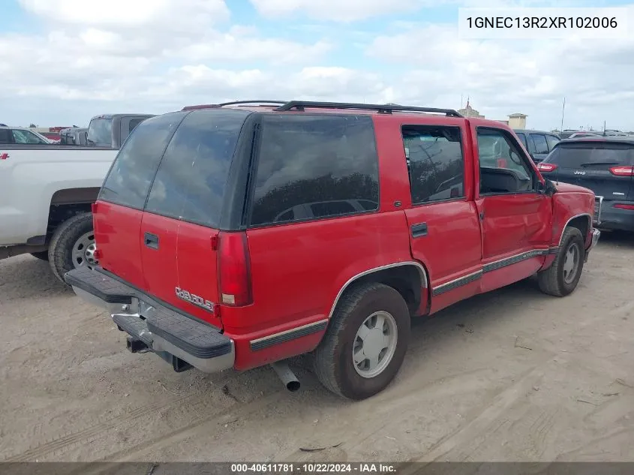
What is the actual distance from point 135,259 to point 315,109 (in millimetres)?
1574

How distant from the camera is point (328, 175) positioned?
312 centimetres

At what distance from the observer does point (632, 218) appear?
757cm

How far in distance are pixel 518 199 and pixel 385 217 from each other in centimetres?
193

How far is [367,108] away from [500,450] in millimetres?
2382

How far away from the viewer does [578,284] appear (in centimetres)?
617

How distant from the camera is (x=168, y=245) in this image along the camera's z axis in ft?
9.95

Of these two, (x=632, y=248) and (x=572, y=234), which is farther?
(x=632, y=248)

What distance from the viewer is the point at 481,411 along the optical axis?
3406 millimetres

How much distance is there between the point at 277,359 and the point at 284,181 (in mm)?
1030

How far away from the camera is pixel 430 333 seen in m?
4.68

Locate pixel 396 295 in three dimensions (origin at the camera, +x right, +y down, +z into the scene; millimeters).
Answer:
(555, 404, 3531)

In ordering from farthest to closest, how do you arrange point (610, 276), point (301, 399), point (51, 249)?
1. point (610, 276)
2. point (51, 249)
3. point (301, 399)

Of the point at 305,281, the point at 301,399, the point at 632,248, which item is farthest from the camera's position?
the point at 632,248

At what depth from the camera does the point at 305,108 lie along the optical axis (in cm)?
329

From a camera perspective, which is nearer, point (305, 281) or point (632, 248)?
point (305, 281)

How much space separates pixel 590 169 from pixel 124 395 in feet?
24.4

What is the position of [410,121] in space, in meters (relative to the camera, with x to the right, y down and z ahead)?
(0.69, -0.85, 3.69)

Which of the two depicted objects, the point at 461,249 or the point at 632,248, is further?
the point at 632,248

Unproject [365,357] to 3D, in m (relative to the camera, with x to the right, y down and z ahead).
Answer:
(0.34, 0.83, 3.47)

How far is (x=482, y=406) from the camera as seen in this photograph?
137 inches

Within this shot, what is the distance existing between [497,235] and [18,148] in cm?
502

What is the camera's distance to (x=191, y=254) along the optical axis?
9.36ft
